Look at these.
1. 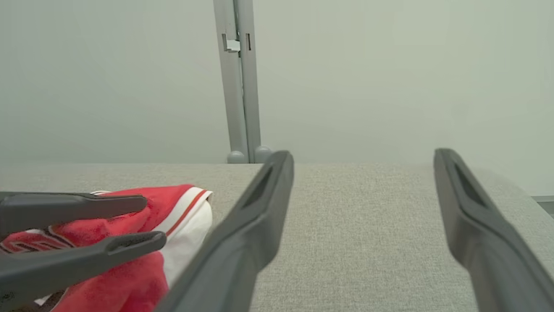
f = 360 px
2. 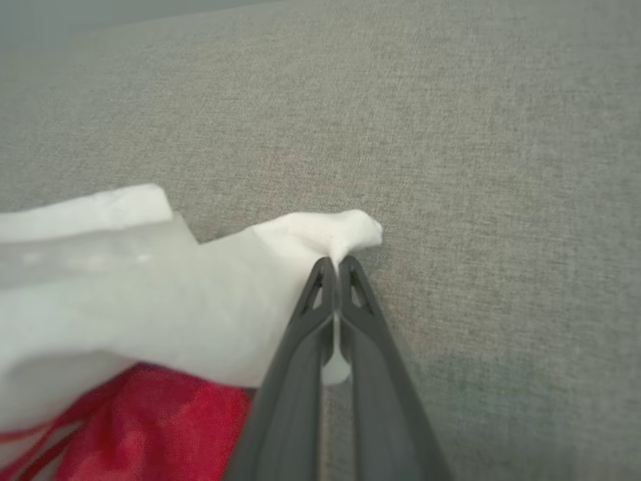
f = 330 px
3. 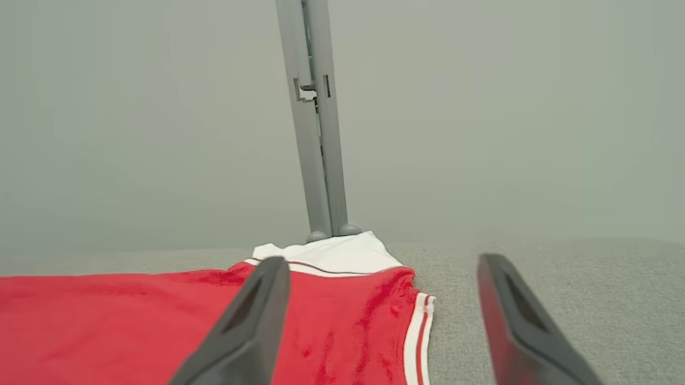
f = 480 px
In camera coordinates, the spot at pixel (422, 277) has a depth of 416 mm.
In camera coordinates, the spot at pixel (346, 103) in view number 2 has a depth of 147 mm.
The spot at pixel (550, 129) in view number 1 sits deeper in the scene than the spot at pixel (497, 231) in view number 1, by 707 mm.
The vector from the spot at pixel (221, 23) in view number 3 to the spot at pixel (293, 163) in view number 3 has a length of 229 mm.
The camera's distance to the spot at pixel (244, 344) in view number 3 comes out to 79 mm.
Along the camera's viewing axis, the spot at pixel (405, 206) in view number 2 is 119 mm out.
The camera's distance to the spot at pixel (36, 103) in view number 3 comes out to 784 mm.
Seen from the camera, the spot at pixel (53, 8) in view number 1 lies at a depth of 729 mm.
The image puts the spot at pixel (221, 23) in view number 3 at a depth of 717 mm.
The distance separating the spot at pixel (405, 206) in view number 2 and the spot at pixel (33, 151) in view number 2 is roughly 225 mm.
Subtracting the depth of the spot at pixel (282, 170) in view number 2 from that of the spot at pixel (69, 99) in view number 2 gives 75 mm.
